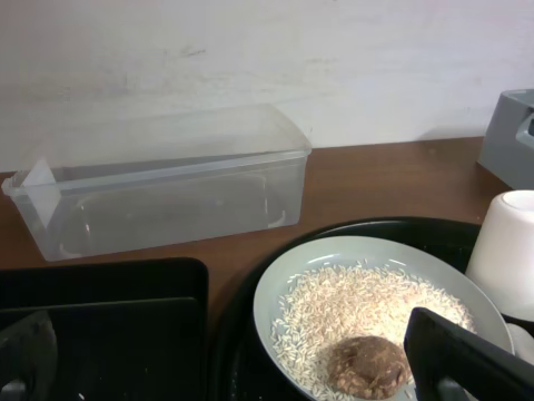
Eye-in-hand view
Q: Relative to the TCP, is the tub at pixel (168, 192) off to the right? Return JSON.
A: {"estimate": false}
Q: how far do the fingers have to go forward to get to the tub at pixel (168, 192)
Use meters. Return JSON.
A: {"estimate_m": 0.258}
